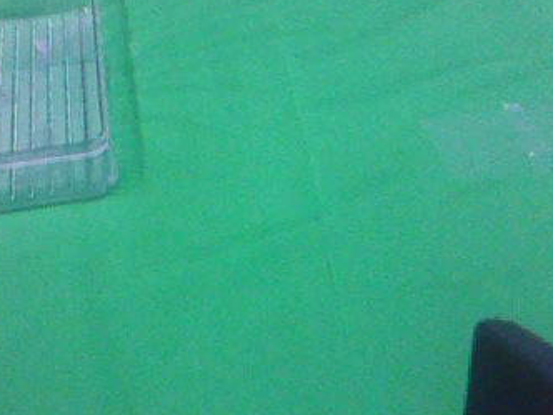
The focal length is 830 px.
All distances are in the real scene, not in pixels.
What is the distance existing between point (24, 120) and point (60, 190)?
0.232 ft

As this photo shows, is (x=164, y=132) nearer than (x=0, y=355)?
No

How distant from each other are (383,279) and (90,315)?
0.14 m

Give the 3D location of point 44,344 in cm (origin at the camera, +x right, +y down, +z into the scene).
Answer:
(-10.9, 6.4, 38.6)

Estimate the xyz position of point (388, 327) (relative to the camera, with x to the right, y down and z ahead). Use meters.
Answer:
(0.051, 0.055, 0.393)

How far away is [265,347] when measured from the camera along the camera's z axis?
1.266 ft

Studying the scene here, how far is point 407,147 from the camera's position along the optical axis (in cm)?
46.5

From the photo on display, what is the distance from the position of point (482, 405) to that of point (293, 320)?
27.9 centimetres

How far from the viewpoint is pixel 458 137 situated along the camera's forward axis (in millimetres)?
469

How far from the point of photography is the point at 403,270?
0.41 metres

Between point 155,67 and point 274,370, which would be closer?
point 274,370

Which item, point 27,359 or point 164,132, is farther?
point 164,132

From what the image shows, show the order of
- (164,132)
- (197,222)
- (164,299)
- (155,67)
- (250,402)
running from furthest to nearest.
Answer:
(155,67) → (164,132) → (197,222) → (164,299) → (250,402)

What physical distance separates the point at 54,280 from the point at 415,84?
237 mm

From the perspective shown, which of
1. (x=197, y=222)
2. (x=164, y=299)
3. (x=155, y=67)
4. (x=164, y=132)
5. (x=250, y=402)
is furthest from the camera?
(x=155, y=67)

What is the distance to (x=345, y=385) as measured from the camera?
0.38m

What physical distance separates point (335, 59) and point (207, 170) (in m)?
0.12

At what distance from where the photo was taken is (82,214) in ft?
1.43

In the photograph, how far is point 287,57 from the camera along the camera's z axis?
1.685ft

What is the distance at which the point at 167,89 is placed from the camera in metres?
0.50

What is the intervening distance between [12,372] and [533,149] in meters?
0.29

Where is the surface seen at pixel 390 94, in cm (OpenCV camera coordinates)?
(6.6, -6.6, 49.1)

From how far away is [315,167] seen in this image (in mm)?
455
